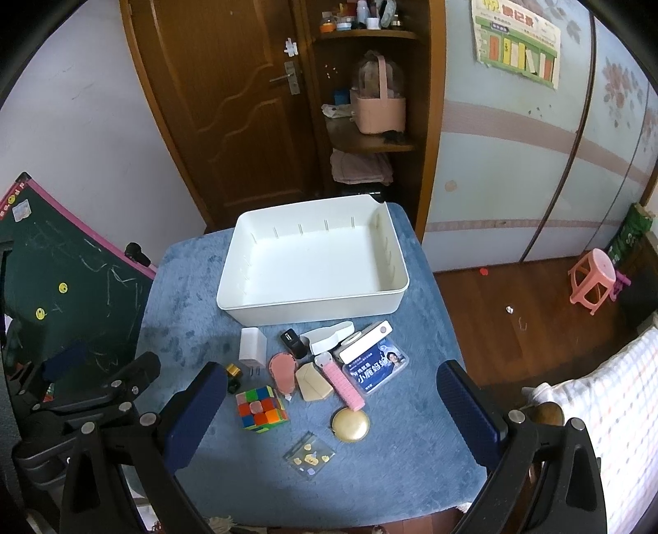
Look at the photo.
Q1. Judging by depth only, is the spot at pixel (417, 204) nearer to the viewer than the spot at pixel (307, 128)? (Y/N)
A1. Y

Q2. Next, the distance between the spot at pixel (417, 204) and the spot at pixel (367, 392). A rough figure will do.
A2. It's about 76 cm.

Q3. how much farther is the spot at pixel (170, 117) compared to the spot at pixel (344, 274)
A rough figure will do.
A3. About 43 cm.

